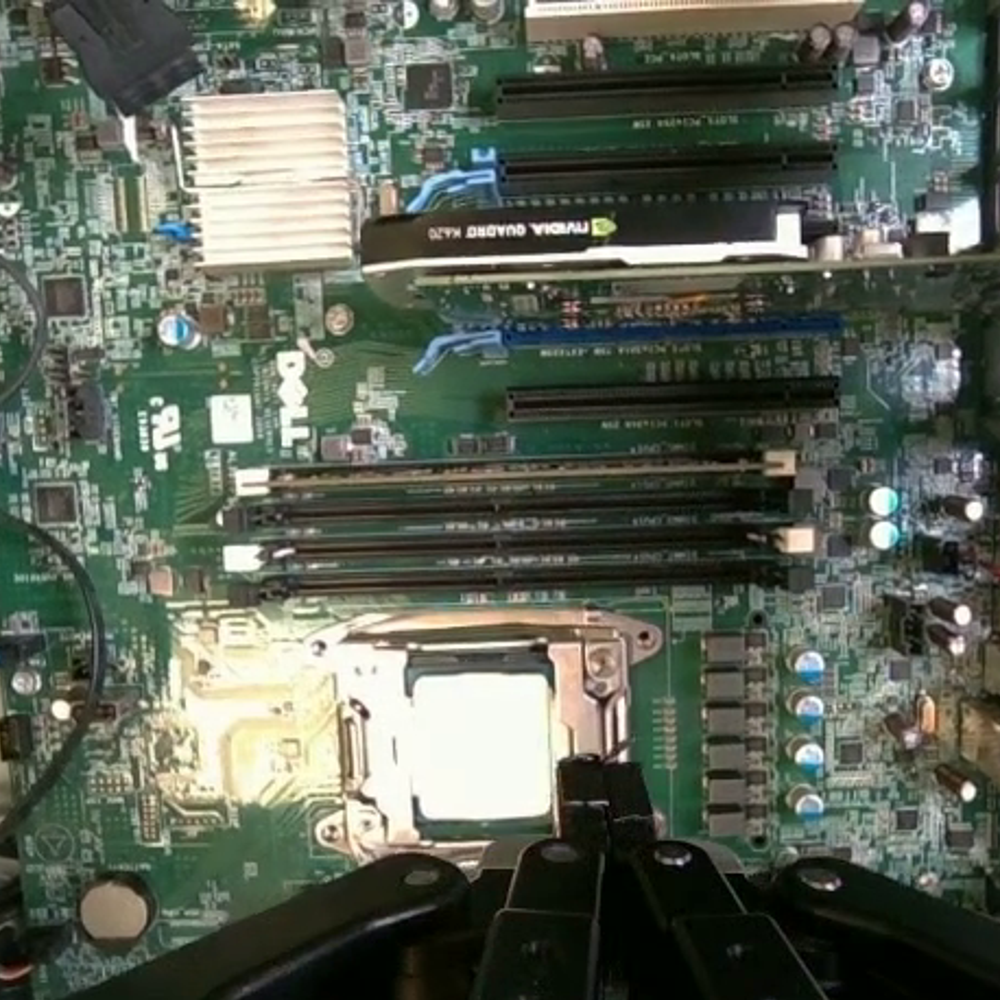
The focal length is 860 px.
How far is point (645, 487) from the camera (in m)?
0.242
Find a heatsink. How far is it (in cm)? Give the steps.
Pixel: (265, 158)
Edge pixels: (262, 95), (271, 267)
Span in the image = √((271 − 262)² + (267 − 95)²) = 172 px
Real span ≈ 4.6 cm
Depth = focal length × real span ÷ span in the image = 860 × 4.6 ÷ 172 = 23.0 cm
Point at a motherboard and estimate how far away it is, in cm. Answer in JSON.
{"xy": [487, 424], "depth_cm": 24.2}
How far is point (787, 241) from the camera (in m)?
0.168
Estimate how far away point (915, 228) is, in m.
0.233
